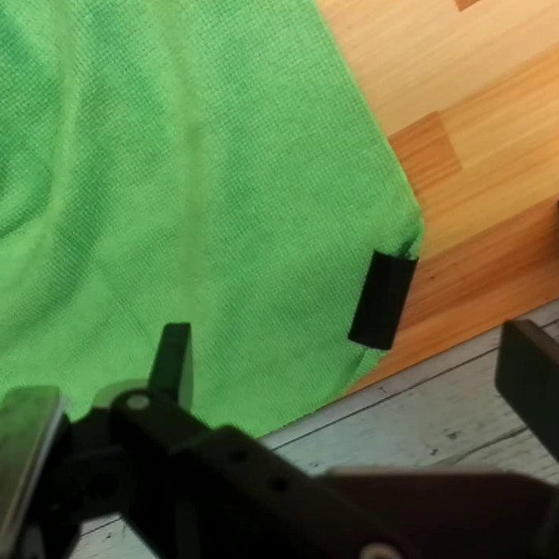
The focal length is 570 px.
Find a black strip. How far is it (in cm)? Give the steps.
Position in the image: (383, 301)
Edges: (361, 294), (404, 306)
Span in pixels = √((404 − 361)² + (306 − 294)²) = 45 px
True span ≈ 2.1 cm
Depth = focal length × true span / span in pixels = 570 × 2.1 / 45 = 26.6 cm
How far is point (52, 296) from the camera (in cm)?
30.0
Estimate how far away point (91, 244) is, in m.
0.288
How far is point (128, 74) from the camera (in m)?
0.259
